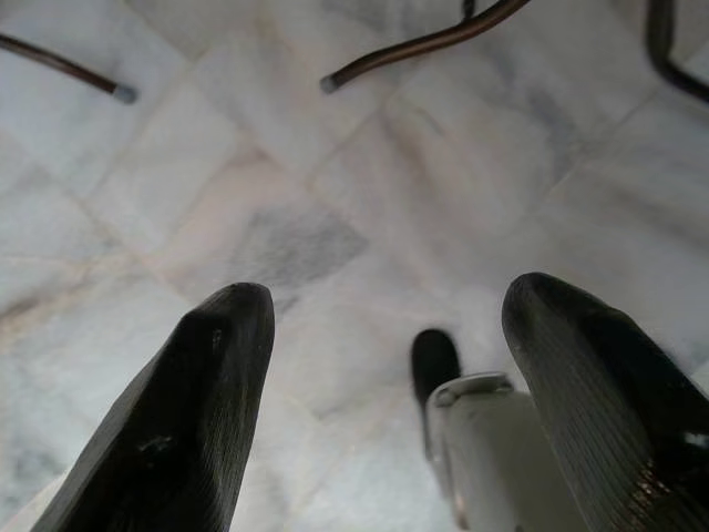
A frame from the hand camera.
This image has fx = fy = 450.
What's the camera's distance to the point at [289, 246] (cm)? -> 67.6 cm or so.
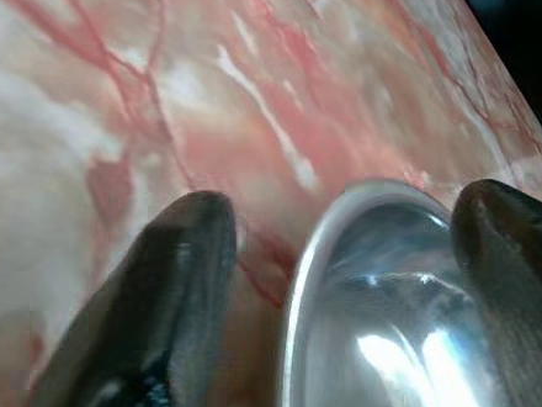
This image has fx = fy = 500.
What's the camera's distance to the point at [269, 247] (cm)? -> 18.3 cm or so.
